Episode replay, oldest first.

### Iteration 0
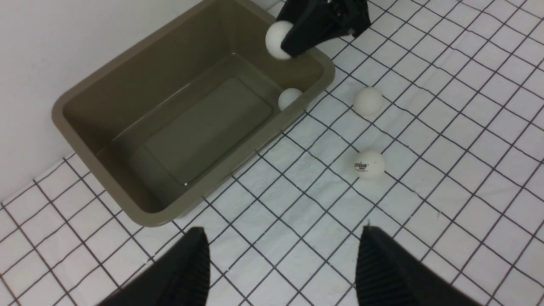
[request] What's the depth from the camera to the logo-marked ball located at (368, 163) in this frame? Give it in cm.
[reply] 47.4 centimeters or so.
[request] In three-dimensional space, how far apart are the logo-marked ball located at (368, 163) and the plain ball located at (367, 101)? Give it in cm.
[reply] Looks like 11.2 centimeters.
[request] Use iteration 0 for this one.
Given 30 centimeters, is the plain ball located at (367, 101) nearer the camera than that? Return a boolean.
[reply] False
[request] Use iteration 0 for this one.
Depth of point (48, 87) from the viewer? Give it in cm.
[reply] It's about 47.0 centimeters away.

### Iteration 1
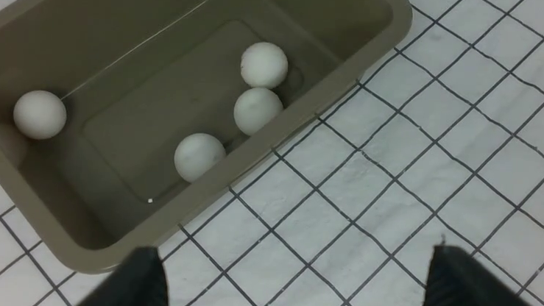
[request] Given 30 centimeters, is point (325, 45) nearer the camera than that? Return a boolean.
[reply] False
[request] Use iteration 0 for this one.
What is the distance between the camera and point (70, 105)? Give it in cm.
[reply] Maybe 48.3 centimeters.
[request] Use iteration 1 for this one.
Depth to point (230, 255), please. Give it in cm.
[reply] The depth is 50.0 centimeters.
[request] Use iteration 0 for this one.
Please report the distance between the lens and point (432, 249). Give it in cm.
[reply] About 45.7 centimeters from the camera.
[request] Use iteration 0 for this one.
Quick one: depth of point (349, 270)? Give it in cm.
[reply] Around 45.1 centimeters.
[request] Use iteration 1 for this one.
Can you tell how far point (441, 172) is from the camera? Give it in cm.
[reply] About 51.8 centimeters from the camera.
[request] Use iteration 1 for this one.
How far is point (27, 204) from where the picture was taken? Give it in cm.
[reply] I'd estimate 43.3 centimeters.
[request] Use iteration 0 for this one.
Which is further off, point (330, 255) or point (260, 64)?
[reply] Point (260, 64).
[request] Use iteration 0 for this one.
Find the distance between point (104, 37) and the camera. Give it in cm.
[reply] Maybe 48.2 centimeters.
